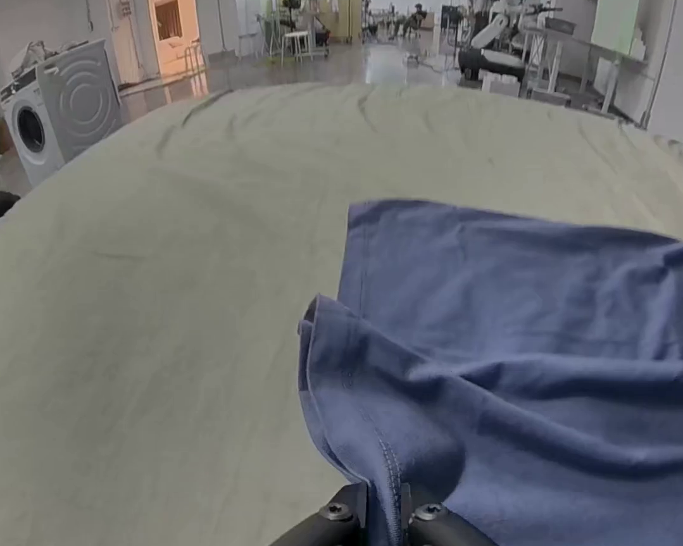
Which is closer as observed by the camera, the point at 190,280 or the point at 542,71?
the point at 190,280

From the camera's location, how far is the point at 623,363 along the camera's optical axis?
0.171 meters

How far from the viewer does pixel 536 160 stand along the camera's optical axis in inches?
18.01

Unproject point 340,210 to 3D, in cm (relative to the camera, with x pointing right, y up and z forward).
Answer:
(-0.2, 6.2, 35.2)

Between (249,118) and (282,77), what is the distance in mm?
3982

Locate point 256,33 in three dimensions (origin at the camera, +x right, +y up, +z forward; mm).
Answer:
(-1587, 4278, 5509)

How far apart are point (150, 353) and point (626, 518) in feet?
1.018

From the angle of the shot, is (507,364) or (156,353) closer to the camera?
(507,364)

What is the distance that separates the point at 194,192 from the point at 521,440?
42.4cm

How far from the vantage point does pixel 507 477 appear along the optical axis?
0.459ft

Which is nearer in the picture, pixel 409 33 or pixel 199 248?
pixel 199 248

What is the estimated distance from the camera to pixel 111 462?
0.552 feet

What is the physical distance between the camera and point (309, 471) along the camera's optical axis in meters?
0.163

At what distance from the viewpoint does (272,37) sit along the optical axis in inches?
211.00

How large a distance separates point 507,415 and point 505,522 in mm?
54

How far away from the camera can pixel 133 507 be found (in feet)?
0.485

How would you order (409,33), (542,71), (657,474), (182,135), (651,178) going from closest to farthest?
1. (657,474)
2. (651,178)
3. (182,135)
4. (542,71)
5. (409,33)

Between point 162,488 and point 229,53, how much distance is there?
23.716 feet

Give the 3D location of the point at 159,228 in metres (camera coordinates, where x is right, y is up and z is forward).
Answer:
(-0.195, 0.053, 0.360)

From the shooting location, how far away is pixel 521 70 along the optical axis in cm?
307.0

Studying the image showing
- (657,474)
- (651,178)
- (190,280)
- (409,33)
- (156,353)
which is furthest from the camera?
(409,33)

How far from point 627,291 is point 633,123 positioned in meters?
3.907

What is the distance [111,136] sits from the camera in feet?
2.557
